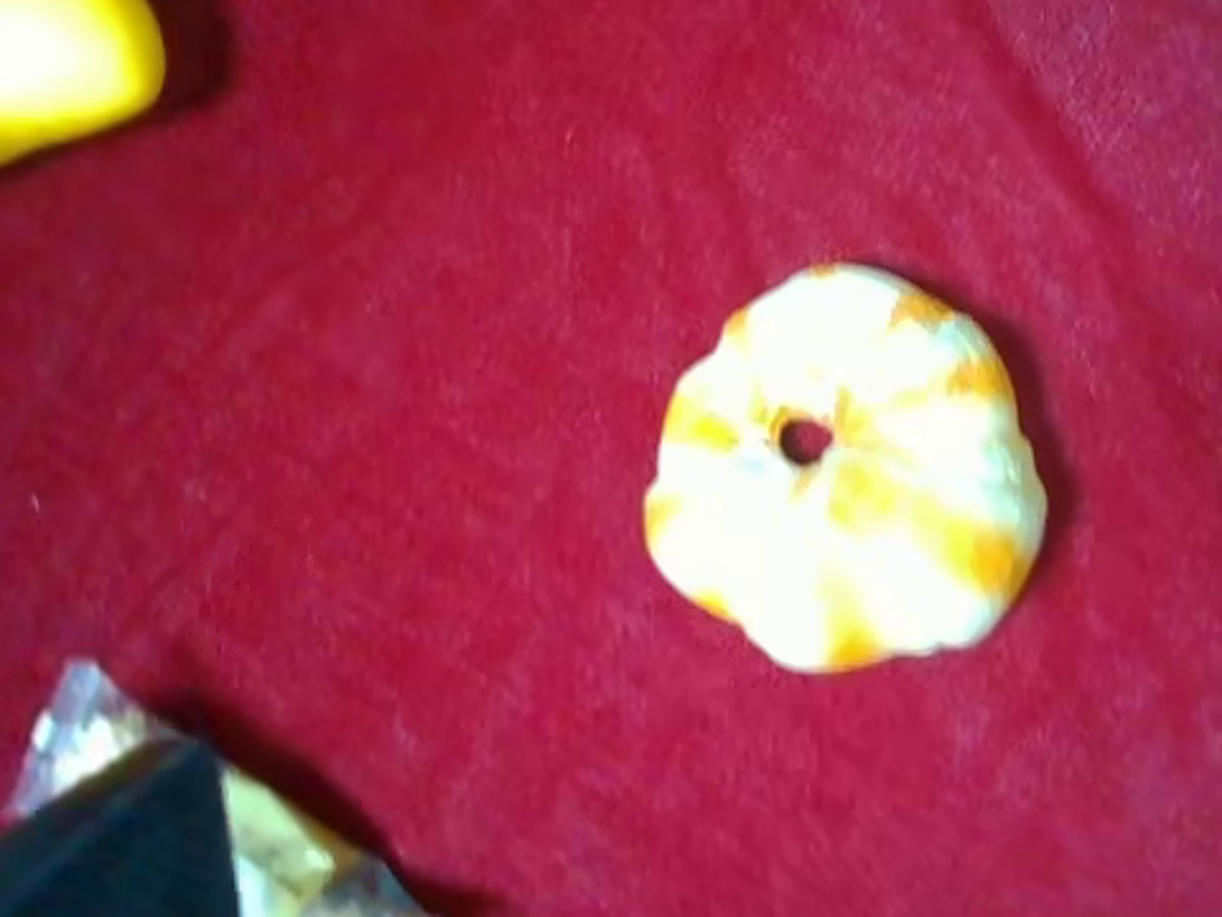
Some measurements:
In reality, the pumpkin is 11.1 cm wide.
